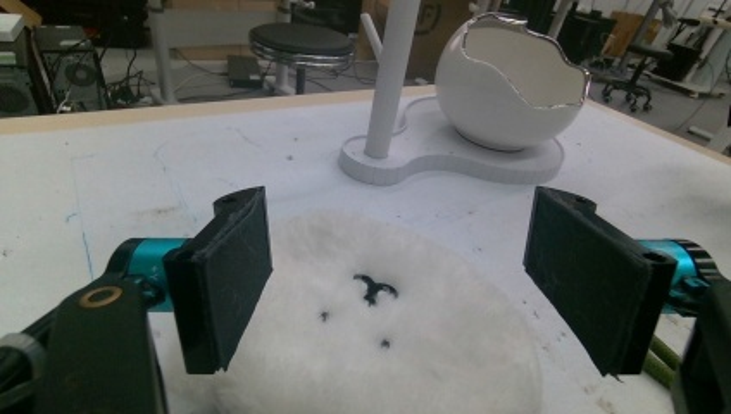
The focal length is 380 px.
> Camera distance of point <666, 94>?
3716 mm
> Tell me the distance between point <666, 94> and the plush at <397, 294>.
4783 mm
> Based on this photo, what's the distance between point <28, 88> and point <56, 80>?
209 mm
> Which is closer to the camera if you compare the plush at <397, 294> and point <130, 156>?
the plush at <397, 294>
